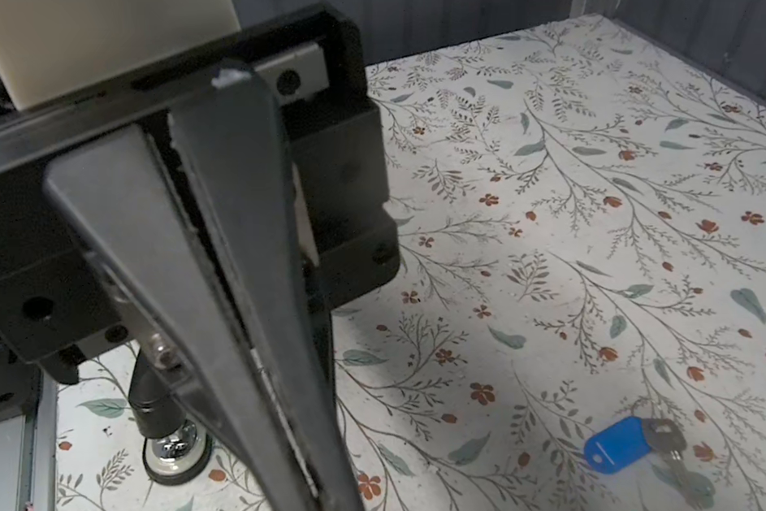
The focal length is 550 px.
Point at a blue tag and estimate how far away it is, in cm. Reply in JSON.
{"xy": [617, 444], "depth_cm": 32.6}
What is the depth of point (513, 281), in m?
0.43
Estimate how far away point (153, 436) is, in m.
0.31
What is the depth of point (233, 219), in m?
0.10
